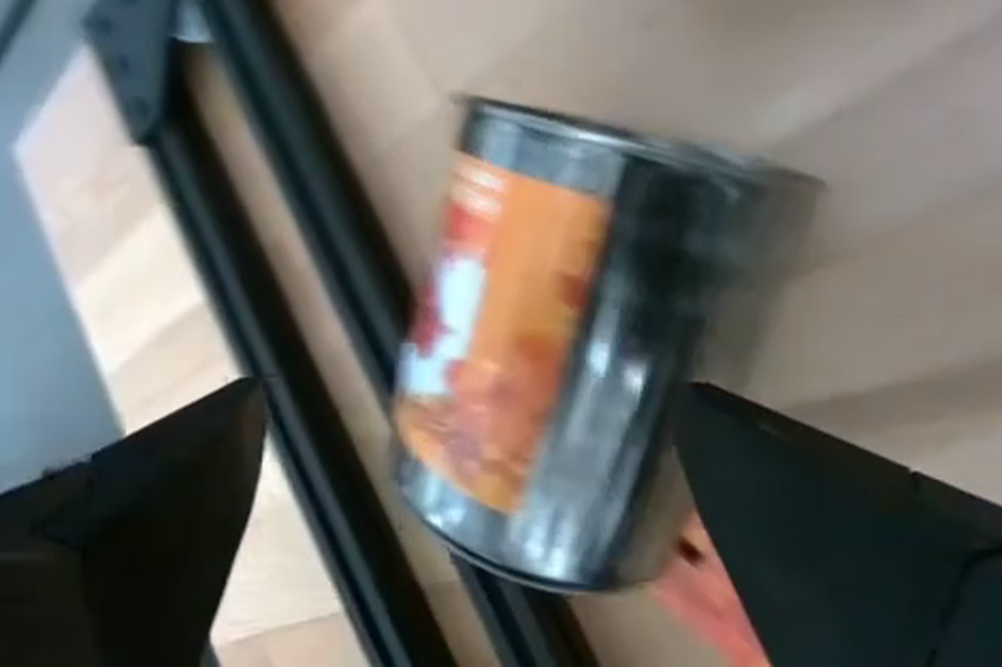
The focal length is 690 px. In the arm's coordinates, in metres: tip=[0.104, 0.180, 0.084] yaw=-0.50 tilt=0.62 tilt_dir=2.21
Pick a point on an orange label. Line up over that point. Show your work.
Orange label: at (561, 346)
Spot straight below the gripper: (533, 379)
Gap right in the image ≈ 0.005 m
Gap up in the image ≈ 0.006 m
Image right, in the arm's axes = (cos(yaw), sin(yaw)) = (cos(-0.50), sin(-0.50)) = (0.878, -0.479)
Image up, in the arm's axes = (-sin(yaw), cos(yaw)) = (0.479, 0.878)
Move = gap right × image right + gap up × image up = 0.005 × (0.878, -0.479) + 0.006 × (0.479, 0.878) = (0.007, 0.003) m
New position = tip + move = (0.104, 0.180) + (0.007, 0.003) = (0.111, 0.183) m
Length of the move = √(0.007² + 0.003²) = 0.008 m
Lined up to begin with (within 0.02 m)? 0.008 < 0.02, so yes
